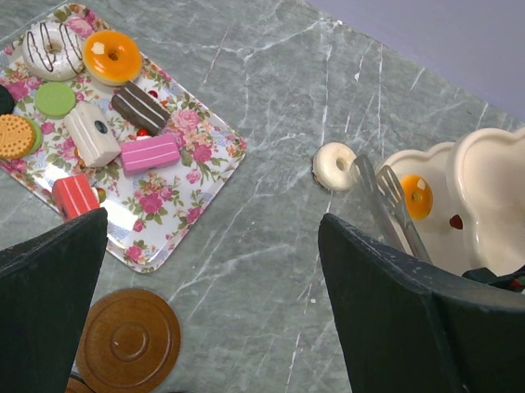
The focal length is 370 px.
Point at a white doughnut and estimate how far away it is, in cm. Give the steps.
Location: (53, 57)
Edge pixels: (52, 21), (52, 80)
Apparent span = 80 - 21 = 59 px
Actual span ~ 6.9 cm
Distance = focal length * actual span / apparent span = 370 * 6.9 / 59 = 43.3 cm
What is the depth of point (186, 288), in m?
0.43
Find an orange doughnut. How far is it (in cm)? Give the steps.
Location: (112, 59)
Edge pixels: (84, 57), (140, 57)
Apparent span = 140 - 84 = 56 px
Actual span ~ 6.6 cm
Distance = focal length * actual span / apparent span = 370 * 6.6 / 56 = 43.6 cm
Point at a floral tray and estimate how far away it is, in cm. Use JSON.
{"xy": [154, 206], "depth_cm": 43.5}
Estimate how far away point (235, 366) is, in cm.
42.1
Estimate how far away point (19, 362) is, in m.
0.09
